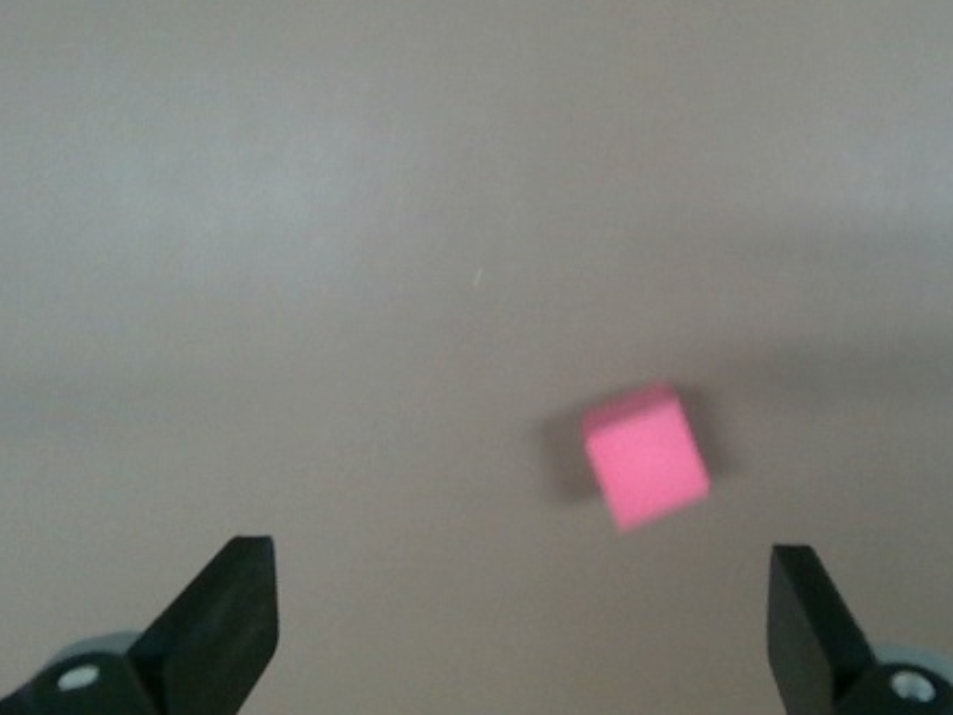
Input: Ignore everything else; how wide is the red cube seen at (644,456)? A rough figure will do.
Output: Approximately 6 cm.
